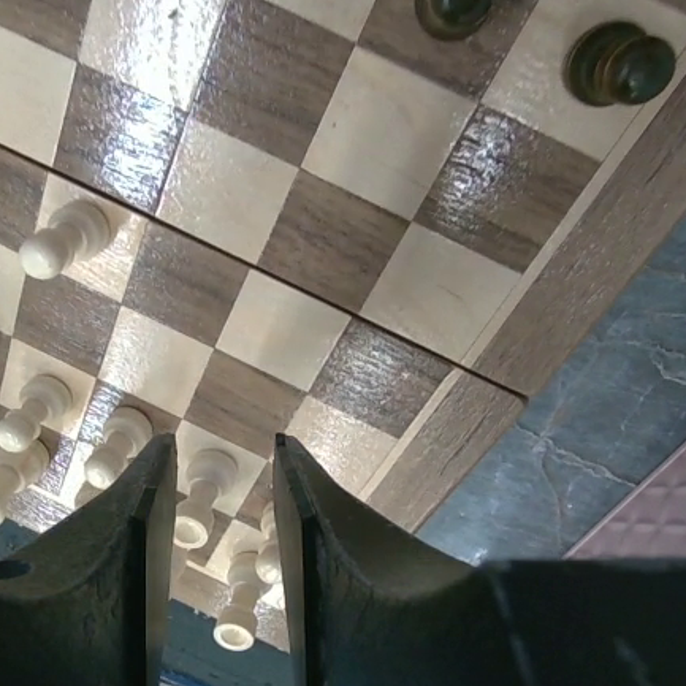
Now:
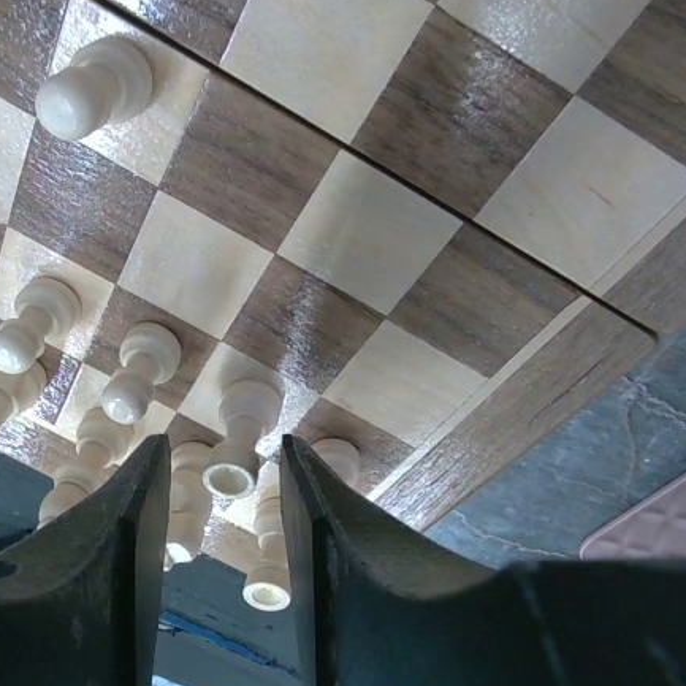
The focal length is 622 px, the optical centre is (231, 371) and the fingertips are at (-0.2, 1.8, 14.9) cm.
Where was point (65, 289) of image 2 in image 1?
[58, 383]
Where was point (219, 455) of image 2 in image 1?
[182, 511]
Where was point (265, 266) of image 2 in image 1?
[208, 358]
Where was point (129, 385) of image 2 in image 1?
[105, 458]
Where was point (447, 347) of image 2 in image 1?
[360, 415]
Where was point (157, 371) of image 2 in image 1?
[130, 446]
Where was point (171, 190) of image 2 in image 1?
[131, 305]
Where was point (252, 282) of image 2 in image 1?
[200, 371]
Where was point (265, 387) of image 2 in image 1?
[220, 455]
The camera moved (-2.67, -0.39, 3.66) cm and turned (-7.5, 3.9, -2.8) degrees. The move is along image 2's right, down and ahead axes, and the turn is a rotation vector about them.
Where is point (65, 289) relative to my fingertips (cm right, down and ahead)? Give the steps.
Same point in image 1: (58, 383)
Lens distortion: small
With the camera's turn undone = (58, 383) rotated by (7.5, -3.9, 2.8) degrees = (12, 291)
Disparity in x = 12 - 65 = -53 px
Pixels from centre = 12 - 231 = -219 px
Depth = (focal length × move right - pixels from centre × move ahead) / disparity = (622 × (-2.67) - (-219) × 3.66) / (-53) = (-1660.74 - (-801.54)) / (-53) = -859.2 / (-53) = 16.2 cm
Right of the camera = (x - centre x) × depth / focal length = (65 - 231) × 16.2 / 622 = -4.3 cm
Down from the camera = (y - centre y) × depth / focal length = (289 - 371) × 16.2 / 622 = -2.1 cm
Offset = (right, down, depth) - fingertips = (-4.3, -2.1, 16.2) - (-0.2, 1.8, 14.9) = (-4.1, -3.9, 1.3) cm
Would the fingertips close on that exact spot? no
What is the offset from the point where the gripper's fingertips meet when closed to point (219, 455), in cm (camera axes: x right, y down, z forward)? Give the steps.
Same point in image 1: (182, 511)
Lens distortion: small
With the camera's turn undone = (182, 511) rotated by (7.5, -3.9, 2.8) degrees = (136, 425)
Disparity in x = 136 - 219 = -83 px
Pixels from centre = 136 - 231 = -95 px
Depth = (focal length × move right - pixels from centre × move ahead) / disparity = (622 × (-2.67) - (-95) × 3.66) / (-83) = (-1660.74 - (-347.7)) / (-83) = -1313.04 / (-83) = 15.8 cm
Right of the camera = (x - centre x) × depth / focal length = (219 - 231) × 15.8 / 622 = -0.3 cm
Down from the camera = (y - centre y) × depth / focal length = (455 - 371) × 15.8 / 622 = 2.1 cm
Offset = (right, down, depth) - fingertips = (-0.3, 2.1, 15.8) - (-0.2, 1.8, 14.9) = (-0.1, 0.3, 0.9) cm
Would the fingertips close on that exact spot? yes
